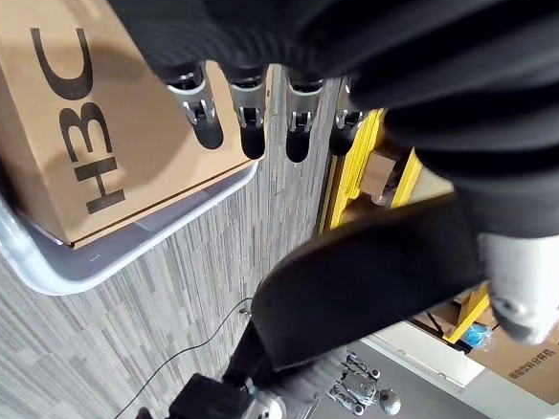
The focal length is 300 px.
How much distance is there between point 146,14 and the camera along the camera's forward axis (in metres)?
0.07

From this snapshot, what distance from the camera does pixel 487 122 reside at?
0.07 m

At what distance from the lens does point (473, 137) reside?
7.2cm

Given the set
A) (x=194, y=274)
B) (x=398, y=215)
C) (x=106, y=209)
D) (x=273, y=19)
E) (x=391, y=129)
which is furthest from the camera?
(x=194, y=274)

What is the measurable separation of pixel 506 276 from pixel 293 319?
97 millimetres

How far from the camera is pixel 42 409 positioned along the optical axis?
1.02 m

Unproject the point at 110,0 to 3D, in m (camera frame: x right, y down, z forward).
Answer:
(-0.039, -0.048, 0.074)

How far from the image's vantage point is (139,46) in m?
0.09

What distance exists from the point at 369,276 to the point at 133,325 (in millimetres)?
1361

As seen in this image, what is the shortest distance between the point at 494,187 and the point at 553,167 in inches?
0.49

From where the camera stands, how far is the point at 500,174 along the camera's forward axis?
7.7cm

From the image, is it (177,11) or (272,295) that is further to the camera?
(272,295)

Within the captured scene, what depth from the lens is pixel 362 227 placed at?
0.15 m

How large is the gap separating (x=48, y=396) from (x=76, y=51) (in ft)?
4.21

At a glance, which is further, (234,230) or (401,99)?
(234,230)

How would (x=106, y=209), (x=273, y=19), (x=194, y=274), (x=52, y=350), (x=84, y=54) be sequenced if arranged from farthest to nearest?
(x=194, y=274) > (x=52, y=350) > (x=106, y=209) > (x=84, y=54) > (x=273, y=19)

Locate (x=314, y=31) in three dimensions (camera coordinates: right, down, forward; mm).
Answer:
(7, -37, 66)

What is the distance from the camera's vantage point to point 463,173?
0.272 feet

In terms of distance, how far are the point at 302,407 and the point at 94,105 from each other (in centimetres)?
34.7

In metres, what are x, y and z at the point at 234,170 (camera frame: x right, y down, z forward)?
(-0.066, -0.056, 0.440)

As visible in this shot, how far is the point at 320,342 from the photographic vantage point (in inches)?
5.89

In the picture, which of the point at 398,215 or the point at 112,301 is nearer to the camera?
the point at 398,215

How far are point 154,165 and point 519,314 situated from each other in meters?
0.34
